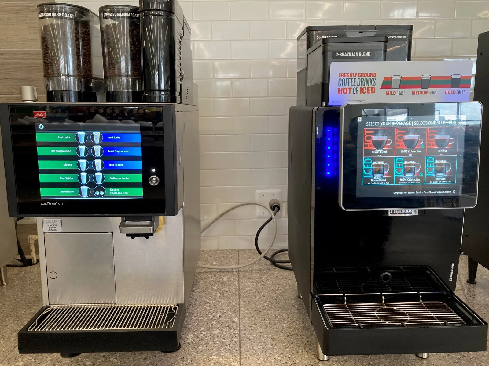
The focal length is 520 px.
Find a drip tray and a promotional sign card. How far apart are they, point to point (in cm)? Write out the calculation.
Drip tray: at (102, 329), depth: about 108.0 cm
Promotional sign card: at (399, 82), depth: about 105.2 cm
Offset across the image: about 78.9 cm
Depth offset = 108.0 - 105.2 = 2.8 cm
Total distance = sqrt(offset across the image^2 + depth offset^2) = sqrt(78.9^2 + 2.8^2) = 78.9 cm
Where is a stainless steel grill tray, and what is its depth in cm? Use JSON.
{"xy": [105, 317], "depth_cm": 113.3}
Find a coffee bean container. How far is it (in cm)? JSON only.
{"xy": [70, 52], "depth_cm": 109.1}
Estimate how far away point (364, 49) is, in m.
1.112
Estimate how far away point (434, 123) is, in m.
1.007
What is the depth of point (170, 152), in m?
1.043
